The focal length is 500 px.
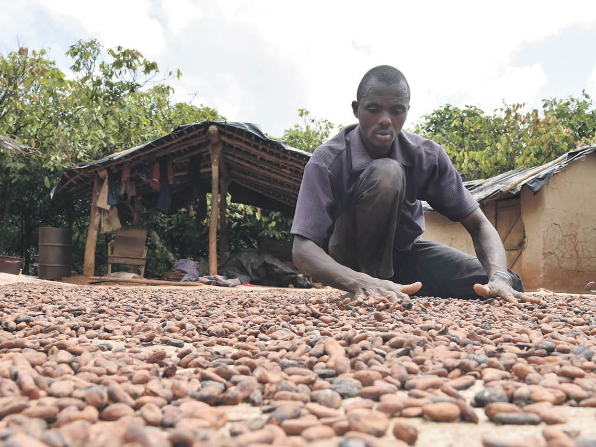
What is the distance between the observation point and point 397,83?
2.32m

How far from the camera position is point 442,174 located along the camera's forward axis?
261 cm

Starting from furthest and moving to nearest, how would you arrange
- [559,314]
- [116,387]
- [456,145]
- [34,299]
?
1. [456,145]
2. [34,299]
3. [559,314]
4. [116,387]

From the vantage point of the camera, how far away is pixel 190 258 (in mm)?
7818

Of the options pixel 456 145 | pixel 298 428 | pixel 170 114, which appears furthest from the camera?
pixel 456 145

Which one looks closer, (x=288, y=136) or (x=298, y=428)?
(x=298, y=428)

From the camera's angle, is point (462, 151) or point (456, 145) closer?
point (462, 151)

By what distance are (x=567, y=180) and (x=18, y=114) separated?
8755 millimetres

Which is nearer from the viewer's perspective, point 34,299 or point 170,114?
point 34,299

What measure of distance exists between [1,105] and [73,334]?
8.51 metres

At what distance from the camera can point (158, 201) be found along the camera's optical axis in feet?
22.8

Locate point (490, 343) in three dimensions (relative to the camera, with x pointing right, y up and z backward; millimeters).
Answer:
(494, -308, -1305)

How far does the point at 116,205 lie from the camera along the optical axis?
7.46 meters

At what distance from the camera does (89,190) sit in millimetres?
7283

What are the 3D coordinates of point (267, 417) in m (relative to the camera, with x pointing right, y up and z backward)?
(-0.05, -0.32, -0.81)

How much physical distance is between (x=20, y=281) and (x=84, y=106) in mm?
5285

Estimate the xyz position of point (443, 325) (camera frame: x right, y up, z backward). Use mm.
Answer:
(424, -300, -1483)

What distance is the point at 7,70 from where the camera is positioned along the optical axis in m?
8.44

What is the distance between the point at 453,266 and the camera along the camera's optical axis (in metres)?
2.68

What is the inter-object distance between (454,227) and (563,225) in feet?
4.91

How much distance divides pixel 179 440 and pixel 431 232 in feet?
25.2

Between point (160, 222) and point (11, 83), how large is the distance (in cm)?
356

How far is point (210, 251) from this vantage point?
6239mm
